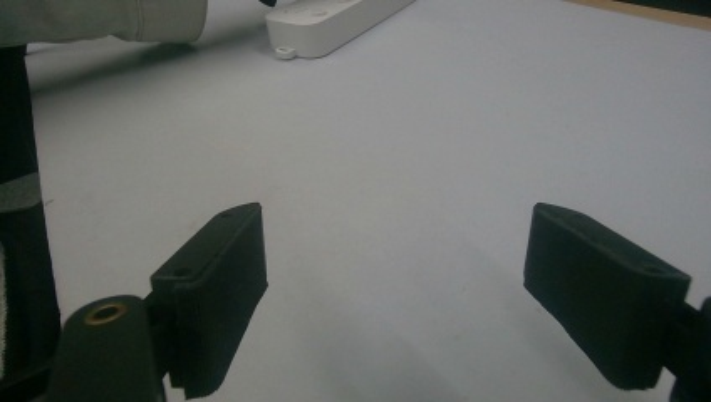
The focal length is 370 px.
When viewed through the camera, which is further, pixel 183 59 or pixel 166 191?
pixel 183 59

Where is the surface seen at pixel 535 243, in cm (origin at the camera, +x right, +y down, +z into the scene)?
(4.7, 1.1, 9.5)

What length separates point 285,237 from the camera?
0.600 ft

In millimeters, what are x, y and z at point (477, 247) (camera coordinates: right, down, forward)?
(57, 22, 170)

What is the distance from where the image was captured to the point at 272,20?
33.6 centimetres

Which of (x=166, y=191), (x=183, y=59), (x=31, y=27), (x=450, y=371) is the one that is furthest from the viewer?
(x=183, y=59)

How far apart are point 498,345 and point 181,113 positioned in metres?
0.269

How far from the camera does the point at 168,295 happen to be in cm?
6.3

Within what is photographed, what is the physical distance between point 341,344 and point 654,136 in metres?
0.222

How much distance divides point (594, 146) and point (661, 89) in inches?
3.70

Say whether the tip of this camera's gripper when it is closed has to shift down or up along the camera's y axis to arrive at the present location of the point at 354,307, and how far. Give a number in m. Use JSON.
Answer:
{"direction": "down", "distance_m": 0.038}

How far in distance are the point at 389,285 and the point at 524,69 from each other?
23.1 centimetres

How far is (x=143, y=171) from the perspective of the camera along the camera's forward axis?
23.0 centimetres

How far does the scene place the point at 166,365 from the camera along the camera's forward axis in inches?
2.50

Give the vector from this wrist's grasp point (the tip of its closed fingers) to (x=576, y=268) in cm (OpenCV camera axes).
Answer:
(4.1, 0.9, -3.1)

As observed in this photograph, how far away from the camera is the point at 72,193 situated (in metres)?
0.219

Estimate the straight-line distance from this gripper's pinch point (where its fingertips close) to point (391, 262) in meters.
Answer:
0.059

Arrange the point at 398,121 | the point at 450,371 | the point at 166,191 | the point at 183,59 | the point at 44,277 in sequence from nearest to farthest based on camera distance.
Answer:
the point at 450,371, the point at 44,277, the point at 166,191, the point at 398,121, the point at 183,59

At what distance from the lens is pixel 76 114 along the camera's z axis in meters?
0.292

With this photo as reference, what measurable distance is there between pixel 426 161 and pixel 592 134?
0.107 metres

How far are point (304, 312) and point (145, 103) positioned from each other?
0.248 m

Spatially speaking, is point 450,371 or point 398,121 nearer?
point 450,371

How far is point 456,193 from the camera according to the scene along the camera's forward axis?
0.197 m

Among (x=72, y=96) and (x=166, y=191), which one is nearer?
(x=166, y=191)

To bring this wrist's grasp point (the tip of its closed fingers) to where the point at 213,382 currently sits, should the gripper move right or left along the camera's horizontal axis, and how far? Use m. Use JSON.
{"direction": "left", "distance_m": 0.035}

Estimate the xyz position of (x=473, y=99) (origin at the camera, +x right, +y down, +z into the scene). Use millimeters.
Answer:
(87, -74, 266)

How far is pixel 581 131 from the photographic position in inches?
8.97
